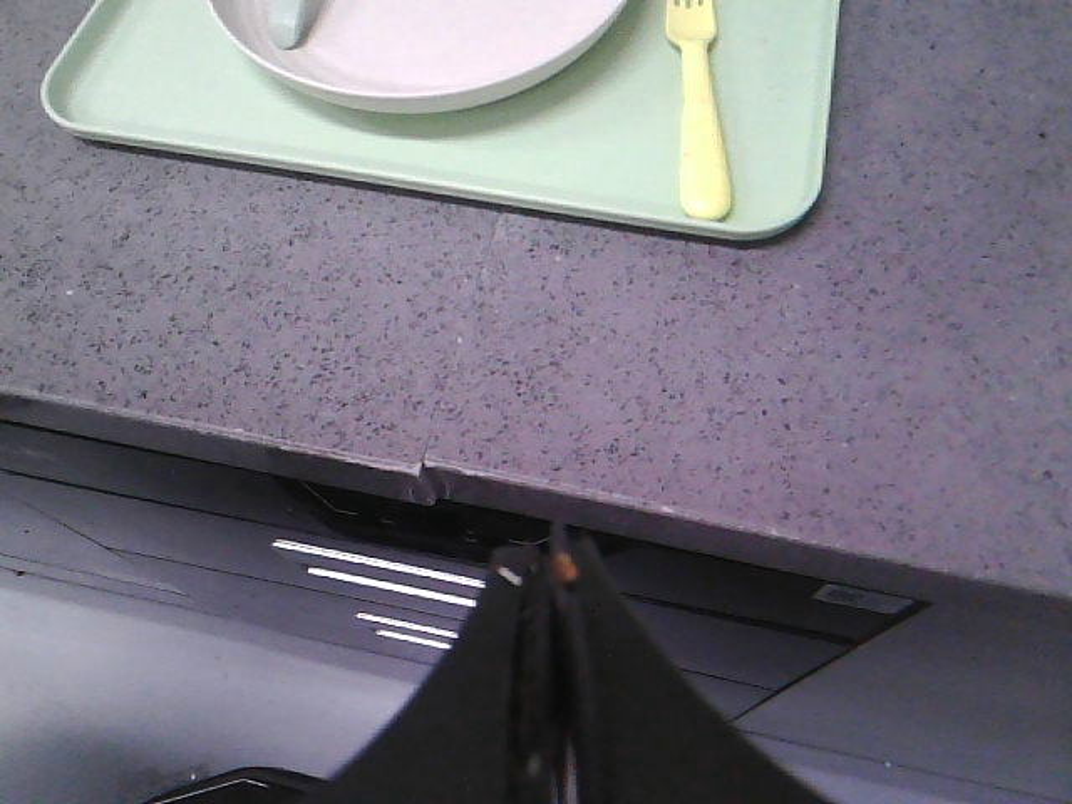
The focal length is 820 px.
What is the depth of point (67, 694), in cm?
107.2
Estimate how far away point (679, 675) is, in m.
0.08
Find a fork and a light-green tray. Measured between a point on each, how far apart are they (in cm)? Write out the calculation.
Fork: pixel (706, 191), depth ≈ 36.5 cm
Light-green tray: pixel (151, 76), depth ≈ 42.2 cm
Gap in the image plane ≈ 27.9 cm
Depth gap = 42.2 − 36.5 = 5.7 cm
Total distance = √(gap in the image plane² + depth gap²) = √(27.9² + 5.7²) = 28.5 cm
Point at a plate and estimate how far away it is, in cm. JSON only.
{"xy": [374, 54], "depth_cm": 42.0}
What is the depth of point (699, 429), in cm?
32.2
